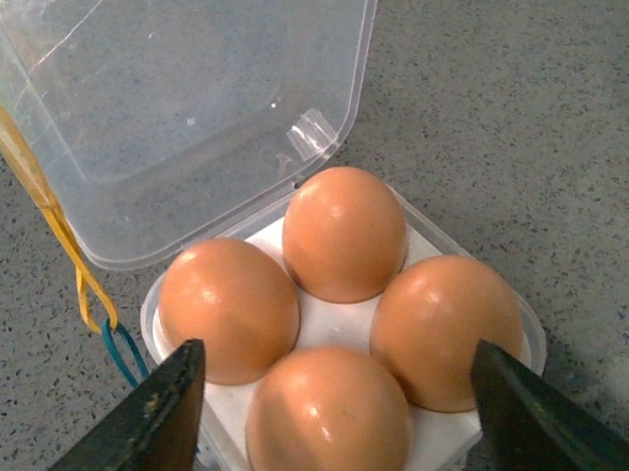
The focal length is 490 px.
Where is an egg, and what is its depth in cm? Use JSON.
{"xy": [344, 226], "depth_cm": 14.9}
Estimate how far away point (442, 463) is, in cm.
12.9
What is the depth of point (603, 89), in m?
0.256
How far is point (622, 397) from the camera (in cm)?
16.4
